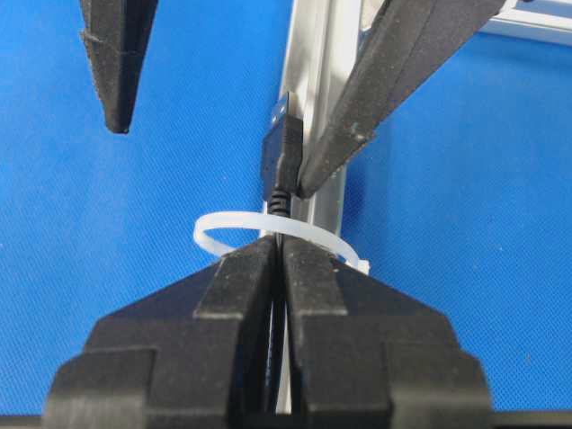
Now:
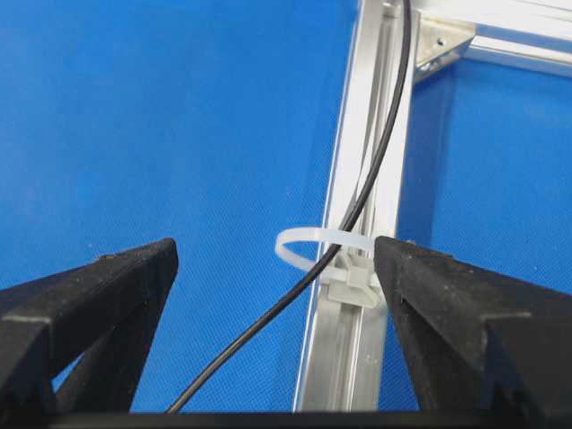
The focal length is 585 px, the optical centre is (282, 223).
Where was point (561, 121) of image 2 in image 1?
[526, 86]
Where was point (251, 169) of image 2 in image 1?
[183, 152]
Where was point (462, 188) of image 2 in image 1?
[419, 163]
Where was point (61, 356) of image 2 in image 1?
on the gripper
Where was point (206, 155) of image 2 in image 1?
[132, 138]
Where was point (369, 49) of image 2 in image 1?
[310, 13]
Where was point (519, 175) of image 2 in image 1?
[481, 146]
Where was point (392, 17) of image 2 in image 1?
out of view
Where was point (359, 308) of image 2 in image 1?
hidden
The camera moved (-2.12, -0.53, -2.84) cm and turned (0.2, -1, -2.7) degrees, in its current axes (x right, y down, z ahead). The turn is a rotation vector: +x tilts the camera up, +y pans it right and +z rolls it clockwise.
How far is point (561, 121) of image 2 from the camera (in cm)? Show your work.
Match in image 1: (526, 86)
Lens distortion: small
Without the rotation = (526, 86) rotated by (-0.2, 1, 2.7) degrees = (544, 99)
Parallax in y = 99 − 121 = -22 px
Pixels from centre = 99 − 223 = -124 px
Depth = (focal length × move down − pixels from centre × move ahead) / parallax = (585 × (-0.53) − (-124) × (-2.84)) / (-22) = (-310.05 − 352.16) / (-22) = -662.21 / (-22) = 30.1 cm
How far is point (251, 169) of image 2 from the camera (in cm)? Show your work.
Match in image 1: (183, 152)
Lens distortion: small
Without the rotation = (183, 152) rotated by (-0.2, 1, 2.7) degrees = (197, 150)
Parallax in x = 197 − 251 = -54 px
Pixels from centre = 197 − 282 = -85 px
Depth = (focal length × move right − pixels from centre × move ahead) / parallax = (585 × (-2.12) − (-85) × (-2.84)) / (-54) = (-1240.2 − 241.4) / (-54) = -1481.6 / (-54) = 27.4 cm
